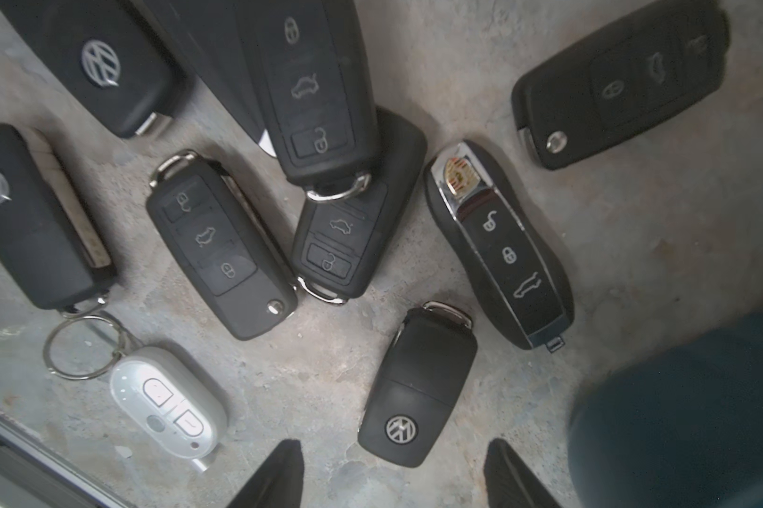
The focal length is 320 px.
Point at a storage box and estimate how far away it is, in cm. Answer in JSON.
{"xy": [715, 413], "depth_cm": 9.9}
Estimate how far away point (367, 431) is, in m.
0.137
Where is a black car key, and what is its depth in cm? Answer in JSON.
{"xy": [416, 388], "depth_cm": 13.0}
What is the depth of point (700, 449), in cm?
9.2
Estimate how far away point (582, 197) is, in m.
0.129
